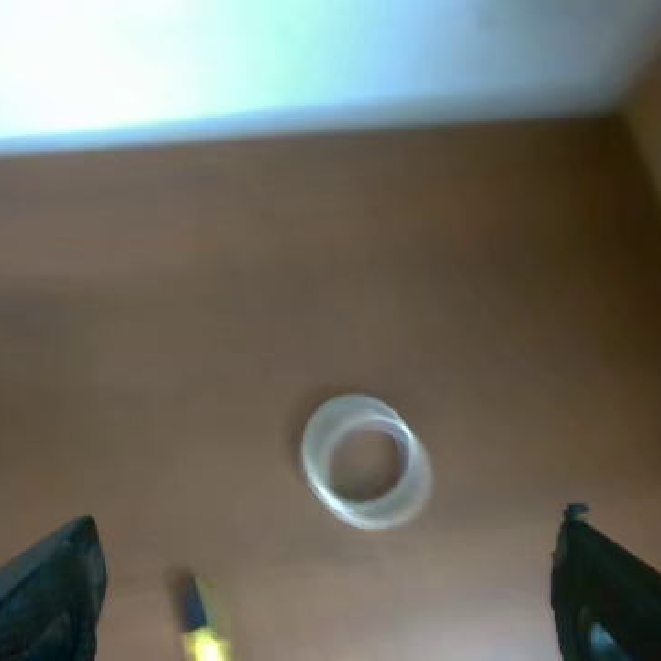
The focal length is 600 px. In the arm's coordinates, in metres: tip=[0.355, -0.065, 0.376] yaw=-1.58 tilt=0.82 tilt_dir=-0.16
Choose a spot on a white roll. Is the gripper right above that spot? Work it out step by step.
White roll: at (353, 414)
Spot straight below the gripper: (251, 559)
Error right in the picture ≈ 0.078 m
Error up in the picture ≈ 0.115 m
Picture right, in the arm's axes = (cos(yaw), sin(yaw)) = (cos(-1.58), sin(-1.58)) = (-0.009, -1.000)
Picture up, in the arm's axes = (-sin(yaw), cos(yaw)) = (1.000, -0.009)
Move = error right · picture right + error up · picture up = 0.078 · (-0.009, -1.000) + 0.115 · (1.000, -0.009) = (0.114, -0.079) m
New position = tip + move = (0.355, -0.065) + (0.114, -0.079) = (0.469, -0.144) m
Length of the move = √(0.114² + (-0.079)²) = 0.139 m
Lined up (within 0.02 m)? 0.139 ≥ 0.02, so no
